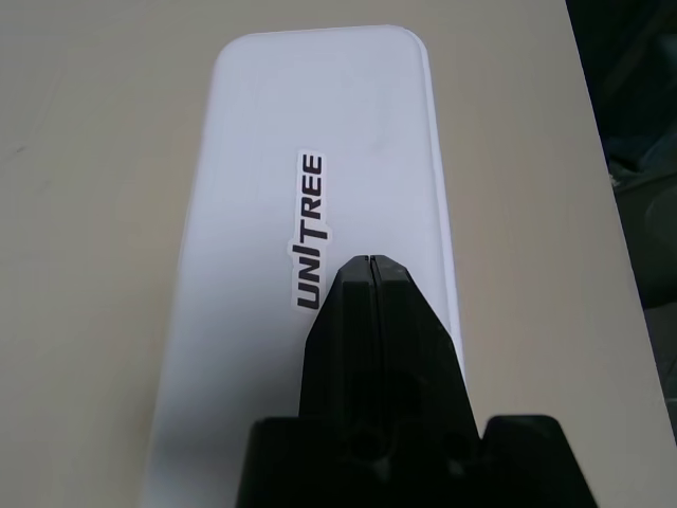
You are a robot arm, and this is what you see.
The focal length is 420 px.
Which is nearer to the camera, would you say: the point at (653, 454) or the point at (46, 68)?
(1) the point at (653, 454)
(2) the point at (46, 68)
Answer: 1
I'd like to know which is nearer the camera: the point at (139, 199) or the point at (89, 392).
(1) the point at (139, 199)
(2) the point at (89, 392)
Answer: 2
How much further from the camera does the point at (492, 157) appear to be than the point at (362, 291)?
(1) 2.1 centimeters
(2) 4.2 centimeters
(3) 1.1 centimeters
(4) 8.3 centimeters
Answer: 4
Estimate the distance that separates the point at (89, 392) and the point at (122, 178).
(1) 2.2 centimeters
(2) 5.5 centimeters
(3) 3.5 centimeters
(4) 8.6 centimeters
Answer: 4
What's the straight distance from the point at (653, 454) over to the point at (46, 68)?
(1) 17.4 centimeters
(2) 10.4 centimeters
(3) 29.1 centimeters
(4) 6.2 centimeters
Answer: 3
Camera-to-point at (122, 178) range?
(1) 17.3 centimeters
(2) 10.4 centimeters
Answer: 1
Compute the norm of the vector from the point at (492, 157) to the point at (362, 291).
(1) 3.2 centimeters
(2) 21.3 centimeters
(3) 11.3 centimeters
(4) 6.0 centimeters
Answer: 3
